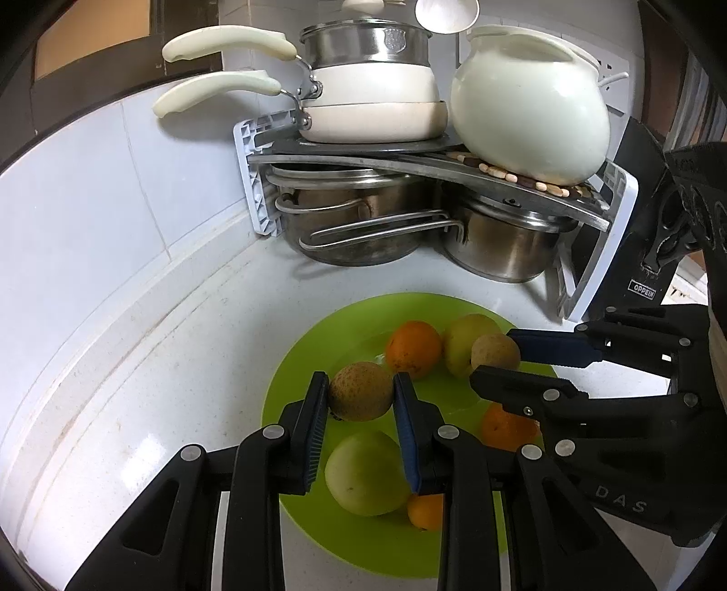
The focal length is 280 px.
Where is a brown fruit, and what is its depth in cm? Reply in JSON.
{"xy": [360, 397], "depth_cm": 10.5}
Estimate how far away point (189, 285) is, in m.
0.291
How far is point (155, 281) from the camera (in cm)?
24.8
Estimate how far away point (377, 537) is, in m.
0.118
